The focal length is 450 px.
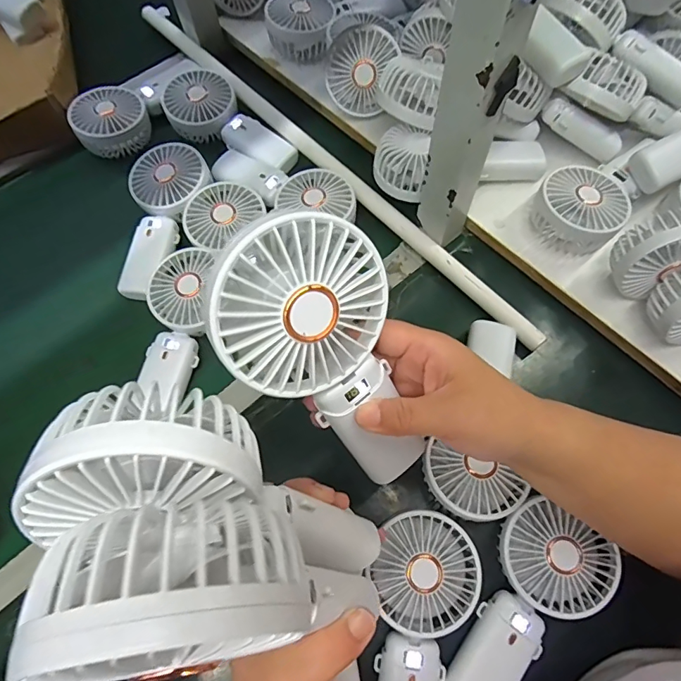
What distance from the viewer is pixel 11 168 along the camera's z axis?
0.579 meters

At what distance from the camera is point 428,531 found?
13.65 inches

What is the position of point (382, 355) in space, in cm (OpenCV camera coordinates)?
(2.5, 0.9, 27.0)

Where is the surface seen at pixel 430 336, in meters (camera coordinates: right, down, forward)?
(0.052, -0.002, 0.256)

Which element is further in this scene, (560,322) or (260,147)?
(260,147)

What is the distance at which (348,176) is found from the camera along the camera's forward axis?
0.507 metres

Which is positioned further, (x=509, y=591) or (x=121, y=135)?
(x=121, y=135)

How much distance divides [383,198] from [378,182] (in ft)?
0.060

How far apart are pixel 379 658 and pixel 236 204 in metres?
0.445

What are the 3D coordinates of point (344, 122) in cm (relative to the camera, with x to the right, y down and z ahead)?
(0.6, -26.6, 55.3)

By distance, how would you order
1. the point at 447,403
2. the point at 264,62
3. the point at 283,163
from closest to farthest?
the point at 447,403 → the point at 283,163 → the point at 264,62

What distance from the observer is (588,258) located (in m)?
0.457

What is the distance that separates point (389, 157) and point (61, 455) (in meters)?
0.414

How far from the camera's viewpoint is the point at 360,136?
54.9cm

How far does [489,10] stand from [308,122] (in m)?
0.322

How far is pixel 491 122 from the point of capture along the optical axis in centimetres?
35.1

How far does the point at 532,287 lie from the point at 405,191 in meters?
0.168

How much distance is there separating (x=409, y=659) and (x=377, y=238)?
0.395 meters

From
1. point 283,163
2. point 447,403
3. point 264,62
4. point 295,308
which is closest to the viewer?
point 295,308

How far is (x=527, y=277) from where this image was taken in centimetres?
47.5

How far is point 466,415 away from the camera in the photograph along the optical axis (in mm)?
237

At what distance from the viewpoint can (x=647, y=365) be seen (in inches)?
16.75

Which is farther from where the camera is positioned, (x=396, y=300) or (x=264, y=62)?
(x=264, y=62)
